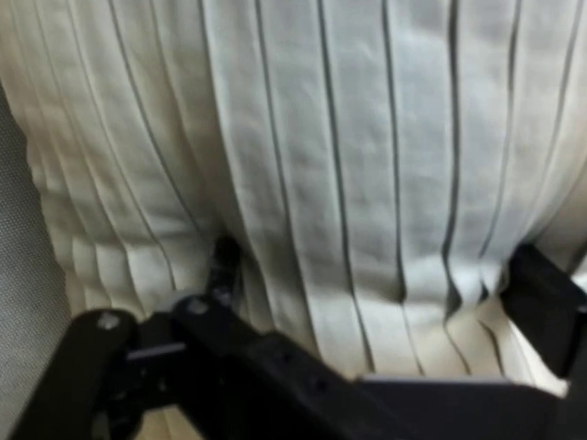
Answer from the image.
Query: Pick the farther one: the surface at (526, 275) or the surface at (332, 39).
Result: the surface at (526, 275)
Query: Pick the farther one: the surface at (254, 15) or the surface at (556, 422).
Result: the surface at (254, 15)
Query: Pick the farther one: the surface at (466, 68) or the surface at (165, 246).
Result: the surface at (165, 246)
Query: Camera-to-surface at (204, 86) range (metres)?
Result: 0.12m
